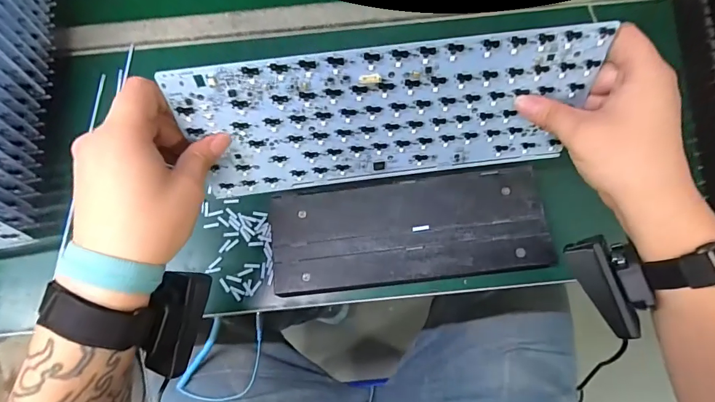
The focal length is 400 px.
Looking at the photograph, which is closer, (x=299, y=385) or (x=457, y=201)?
(x=457, y=201)

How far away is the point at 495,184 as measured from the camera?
0.374 meters

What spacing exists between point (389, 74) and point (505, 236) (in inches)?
7.01

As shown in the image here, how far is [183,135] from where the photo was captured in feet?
0.980

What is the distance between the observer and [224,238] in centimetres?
37.9

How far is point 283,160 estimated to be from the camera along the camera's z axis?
33.2 cm

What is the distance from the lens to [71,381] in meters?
0.231

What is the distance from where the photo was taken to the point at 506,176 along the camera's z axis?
0.375m

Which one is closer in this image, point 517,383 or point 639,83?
point 639,83

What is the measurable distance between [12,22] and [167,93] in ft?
0.813

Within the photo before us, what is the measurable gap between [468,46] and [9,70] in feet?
1.343

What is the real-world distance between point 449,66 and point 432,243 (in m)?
0.151

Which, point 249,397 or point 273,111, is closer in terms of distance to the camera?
point 273,111

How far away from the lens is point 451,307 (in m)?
0.572

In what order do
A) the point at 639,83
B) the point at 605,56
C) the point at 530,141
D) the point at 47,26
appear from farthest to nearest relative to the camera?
the point at 47,26
the point at 530,141
the point at 605,56
the point at 639,83

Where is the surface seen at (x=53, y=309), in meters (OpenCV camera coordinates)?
(-0.171, 0.061, 0.224)

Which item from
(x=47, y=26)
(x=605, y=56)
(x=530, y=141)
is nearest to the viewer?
(x=605, y=56)

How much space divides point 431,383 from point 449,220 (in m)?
0.223

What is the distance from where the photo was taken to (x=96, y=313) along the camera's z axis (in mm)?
231

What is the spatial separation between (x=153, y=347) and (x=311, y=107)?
19.6cm

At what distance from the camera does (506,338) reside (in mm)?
494

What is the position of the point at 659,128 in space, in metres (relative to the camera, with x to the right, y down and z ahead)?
(0.191, -0.046, 0.252)

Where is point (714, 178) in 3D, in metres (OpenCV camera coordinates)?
(0.329, -0.021, 0.369)
